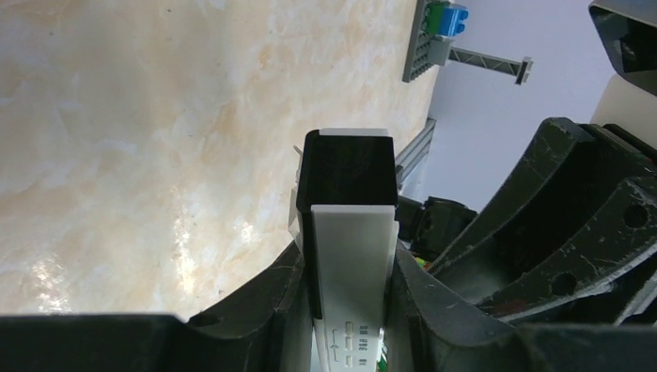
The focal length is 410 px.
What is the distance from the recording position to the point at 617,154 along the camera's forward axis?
0.473 ft

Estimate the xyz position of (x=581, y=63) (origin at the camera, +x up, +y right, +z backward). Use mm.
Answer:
(206, 424, -659)

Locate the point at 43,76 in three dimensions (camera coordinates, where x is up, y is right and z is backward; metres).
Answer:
(0.038, -0.099, -0.146)

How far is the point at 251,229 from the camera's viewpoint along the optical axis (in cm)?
31.2

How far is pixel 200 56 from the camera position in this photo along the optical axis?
0.682 feet

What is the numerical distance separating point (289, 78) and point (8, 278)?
0.639ft

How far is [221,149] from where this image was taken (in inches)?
9.74

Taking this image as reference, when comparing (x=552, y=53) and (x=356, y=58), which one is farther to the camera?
(x=552, y=53)

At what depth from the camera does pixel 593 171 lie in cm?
15.5

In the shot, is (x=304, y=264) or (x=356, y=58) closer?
(x=304, y=264)

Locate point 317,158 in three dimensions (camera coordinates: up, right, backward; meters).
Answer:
(0.007, -0.003, -0.099)

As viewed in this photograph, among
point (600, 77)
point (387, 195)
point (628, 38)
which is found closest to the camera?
point (387, 195)

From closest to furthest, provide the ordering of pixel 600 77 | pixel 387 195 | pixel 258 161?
1. pixel 387 195
2. pixel 258 161
3. pixel 600 77

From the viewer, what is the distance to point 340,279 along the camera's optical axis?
10.7cm

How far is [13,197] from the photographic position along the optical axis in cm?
15.0

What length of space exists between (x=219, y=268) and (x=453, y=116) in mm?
644

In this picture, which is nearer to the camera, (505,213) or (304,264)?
(304,264)

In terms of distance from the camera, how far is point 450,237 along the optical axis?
51.6 centimetres

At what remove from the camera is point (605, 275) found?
12.9 centimetres

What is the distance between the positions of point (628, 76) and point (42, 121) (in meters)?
0.218

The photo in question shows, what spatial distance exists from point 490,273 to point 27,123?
0.195m

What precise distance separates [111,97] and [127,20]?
0.032m

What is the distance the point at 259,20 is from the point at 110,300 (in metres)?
0.172
